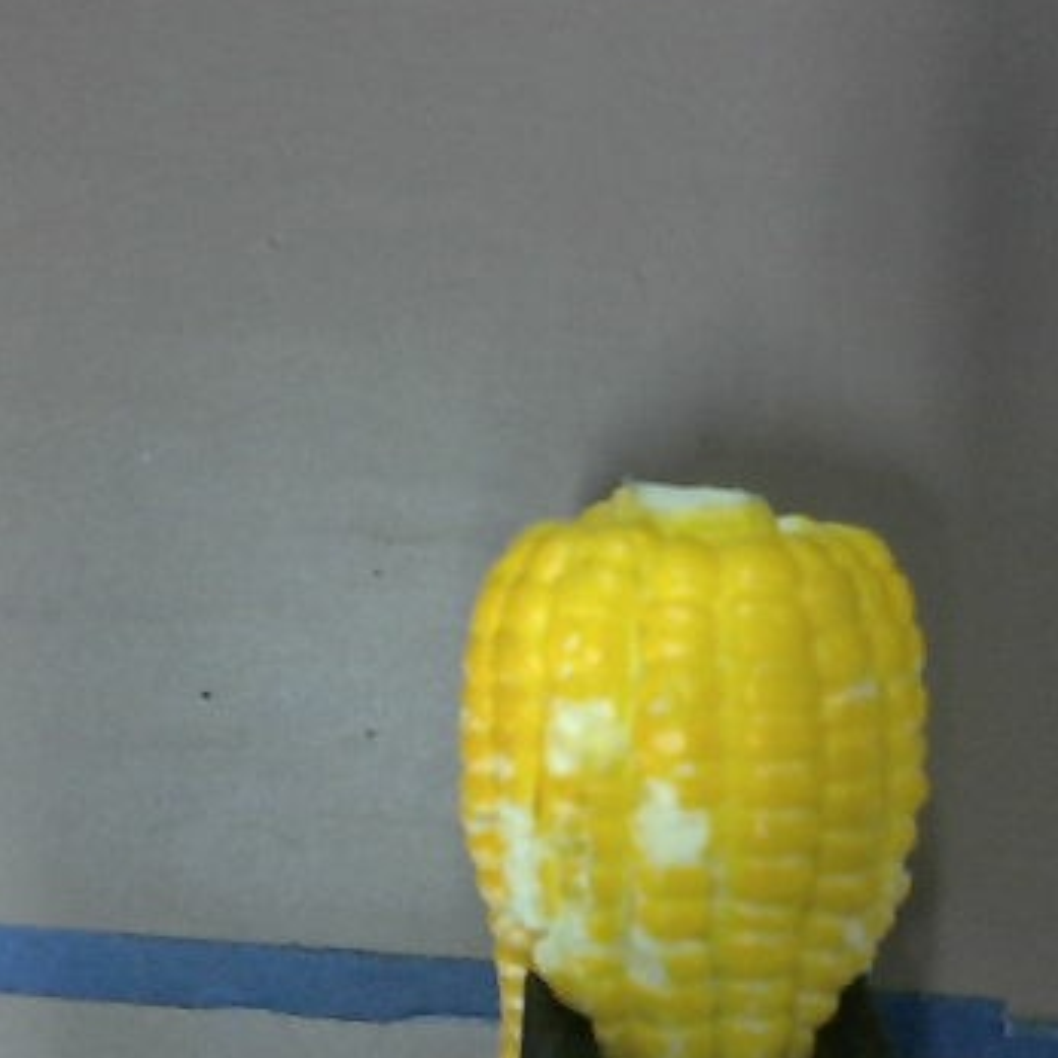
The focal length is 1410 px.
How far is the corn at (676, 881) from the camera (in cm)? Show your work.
Real size: about 4.5 cm
Edges: (480, 881), (907, 881)
Size in the image = 907 - 480 = 427 px
Distance = focal length * real size / size in the image = 1410 * 4.5 / 427 = 14.9 cm
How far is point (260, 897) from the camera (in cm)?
19.6
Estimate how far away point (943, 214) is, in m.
0.182
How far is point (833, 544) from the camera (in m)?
0.150
